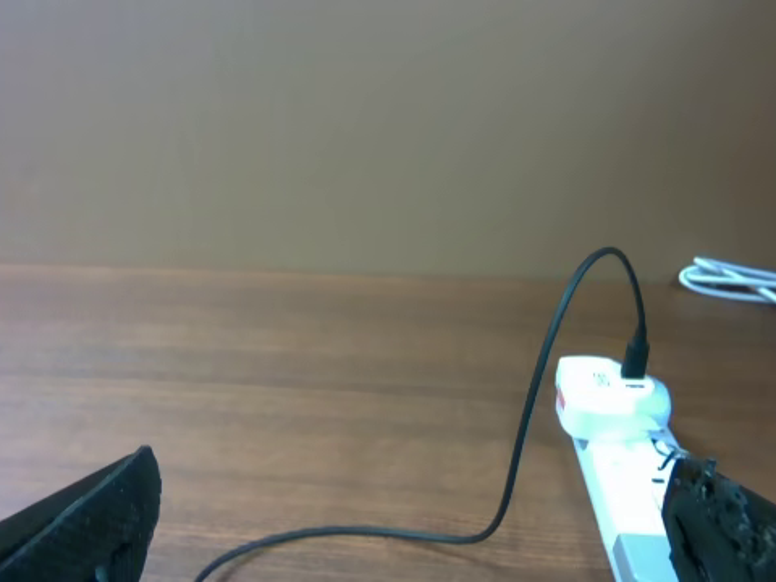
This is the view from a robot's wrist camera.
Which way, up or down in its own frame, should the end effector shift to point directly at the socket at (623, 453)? down
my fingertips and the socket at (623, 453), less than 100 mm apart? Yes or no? no
